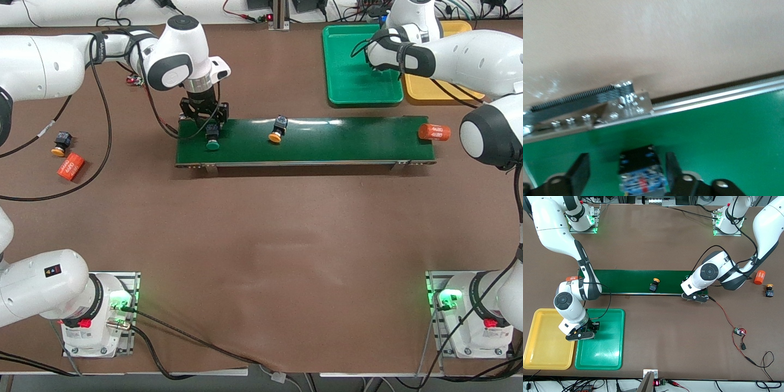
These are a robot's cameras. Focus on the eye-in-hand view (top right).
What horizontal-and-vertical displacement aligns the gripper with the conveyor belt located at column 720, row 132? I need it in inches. right by 3.4 inches and up by 1.0 inches
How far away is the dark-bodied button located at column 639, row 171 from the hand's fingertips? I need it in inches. approximately 1.0 inches
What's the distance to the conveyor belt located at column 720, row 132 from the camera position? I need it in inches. approximately 6.5 inches
